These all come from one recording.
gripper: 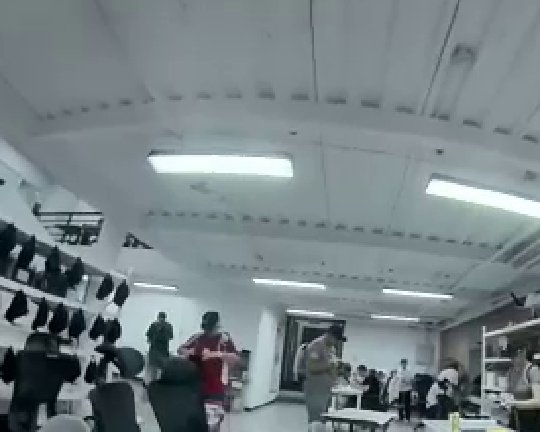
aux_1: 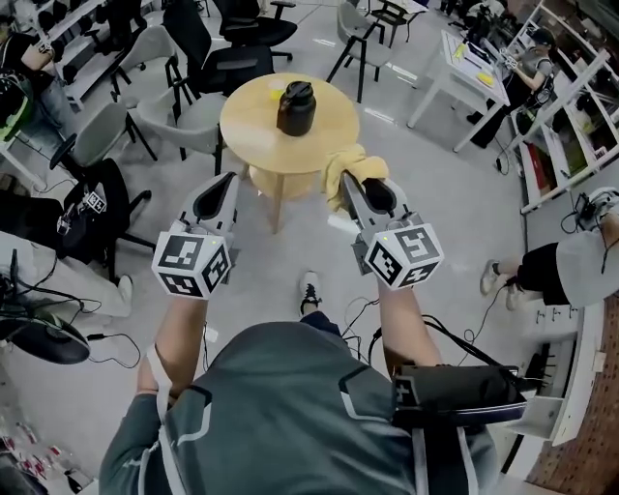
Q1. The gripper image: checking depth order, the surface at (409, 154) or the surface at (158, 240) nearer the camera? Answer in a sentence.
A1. Weighing the surface at (409, 154) against the surface at (158, 240) for camera distance, the nearer is the surface at (409, 154).

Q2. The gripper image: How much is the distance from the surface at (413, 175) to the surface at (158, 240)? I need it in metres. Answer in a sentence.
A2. The distance from the surface at (413, 175) to the surface at (158, 240) is 3.87 m.

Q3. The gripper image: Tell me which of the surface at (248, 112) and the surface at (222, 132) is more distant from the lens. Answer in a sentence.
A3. Comparing how far the surface at (248, 112) and the surface at (222, 132) are from the camera, the farther is the surface at (222, 132).

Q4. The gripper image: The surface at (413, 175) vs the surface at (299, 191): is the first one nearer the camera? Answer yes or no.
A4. yes

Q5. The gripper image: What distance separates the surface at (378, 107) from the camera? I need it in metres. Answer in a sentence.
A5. The surface at (378, 107) is at a depth of 2.05 m.

